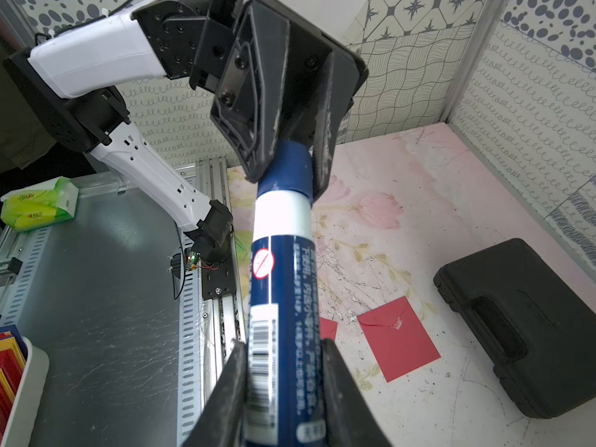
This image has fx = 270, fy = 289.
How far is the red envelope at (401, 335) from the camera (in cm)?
50.7
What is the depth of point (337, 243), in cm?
61.9
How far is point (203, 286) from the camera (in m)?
0.567
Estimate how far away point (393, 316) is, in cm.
51.6
